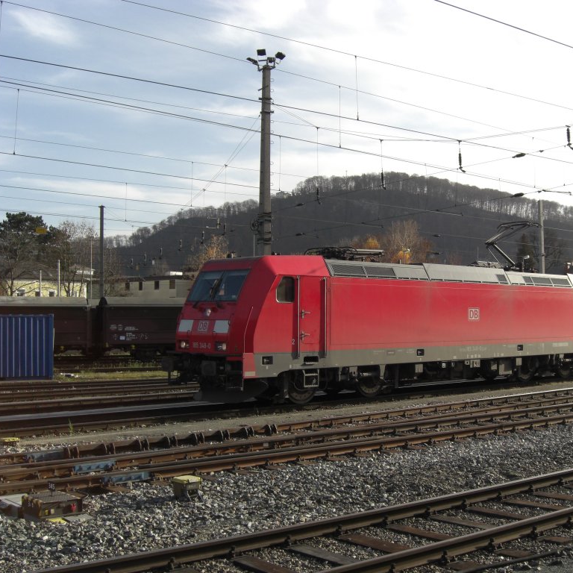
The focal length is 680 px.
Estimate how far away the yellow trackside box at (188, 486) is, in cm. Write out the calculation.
Opposite edges: (171, 482), (201, 482)
Physical size ≈ 36.1 cm
Size in the image = 201 - 171 = 30 px
Distance = focal length * physical size / size in the image = 680 * 36.1 / 30 = 818.3 cm
